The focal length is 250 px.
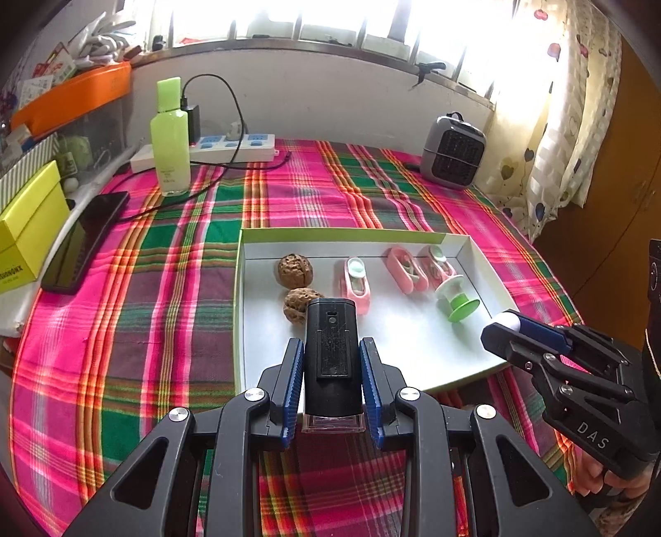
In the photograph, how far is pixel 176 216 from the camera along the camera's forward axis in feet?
0.816

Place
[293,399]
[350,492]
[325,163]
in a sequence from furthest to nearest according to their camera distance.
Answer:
[325,163]
[350,492]
[293,399]

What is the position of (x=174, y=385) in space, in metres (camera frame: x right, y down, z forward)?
(-0.107, 0.072, 0.140)

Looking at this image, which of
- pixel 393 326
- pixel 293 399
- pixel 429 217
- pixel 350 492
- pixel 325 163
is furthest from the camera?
pixel 325 163

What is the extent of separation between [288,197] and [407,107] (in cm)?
45.7

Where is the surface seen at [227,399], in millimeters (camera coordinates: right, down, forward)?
(-67, 77, 143)

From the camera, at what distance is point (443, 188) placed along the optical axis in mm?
426

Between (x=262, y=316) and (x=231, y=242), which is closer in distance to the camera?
(x=262, y=316)

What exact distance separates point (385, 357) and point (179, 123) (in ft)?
1.072

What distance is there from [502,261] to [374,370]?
321 mm

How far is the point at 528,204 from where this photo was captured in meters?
0.498

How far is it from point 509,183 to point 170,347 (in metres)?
0.867

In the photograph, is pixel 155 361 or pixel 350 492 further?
pixel 155 361

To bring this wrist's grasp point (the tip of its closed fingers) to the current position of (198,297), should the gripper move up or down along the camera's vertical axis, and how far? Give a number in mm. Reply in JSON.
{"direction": "up", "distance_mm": 21}

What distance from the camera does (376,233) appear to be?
229 mm

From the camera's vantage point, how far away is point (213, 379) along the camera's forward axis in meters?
0.150

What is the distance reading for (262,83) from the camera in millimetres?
411

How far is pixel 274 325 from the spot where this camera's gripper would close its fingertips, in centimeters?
6.8

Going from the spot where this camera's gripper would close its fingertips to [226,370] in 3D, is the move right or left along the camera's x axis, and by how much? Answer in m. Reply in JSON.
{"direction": "left", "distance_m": 0.071}

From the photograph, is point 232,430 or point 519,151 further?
point 519,151

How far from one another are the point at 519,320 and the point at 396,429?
5.07 inches

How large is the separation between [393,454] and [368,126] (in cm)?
63.6

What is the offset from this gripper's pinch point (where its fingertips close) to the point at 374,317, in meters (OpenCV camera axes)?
(0.037, -0.004, 0.075)

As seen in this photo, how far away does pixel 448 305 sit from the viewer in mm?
228

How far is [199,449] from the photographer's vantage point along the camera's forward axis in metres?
0.062

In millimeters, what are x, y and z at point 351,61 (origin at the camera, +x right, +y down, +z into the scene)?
(47, -483, 406)

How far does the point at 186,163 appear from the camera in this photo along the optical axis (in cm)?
26.2
